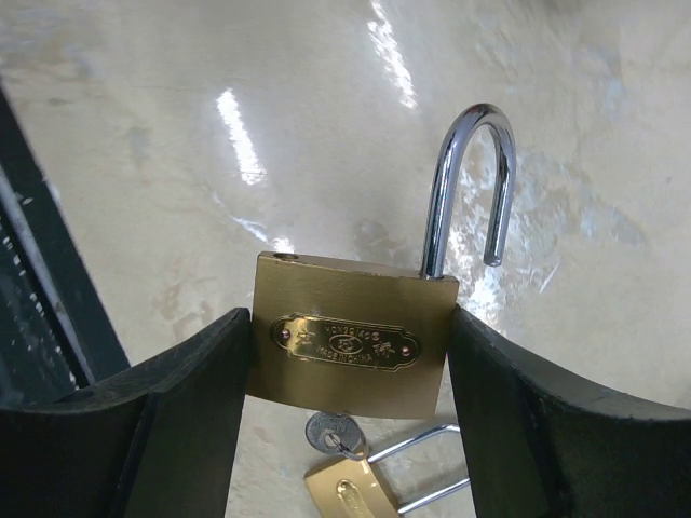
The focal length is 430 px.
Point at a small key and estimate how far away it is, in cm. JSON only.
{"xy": [335, 434], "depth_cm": 27.5}
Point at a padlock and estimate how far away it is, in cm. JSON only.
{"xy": [351, 334], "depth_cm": 13.7}
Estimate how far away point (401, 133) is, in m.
0.253
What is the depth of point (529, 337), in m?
0.262
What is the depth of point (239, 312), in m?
0.135
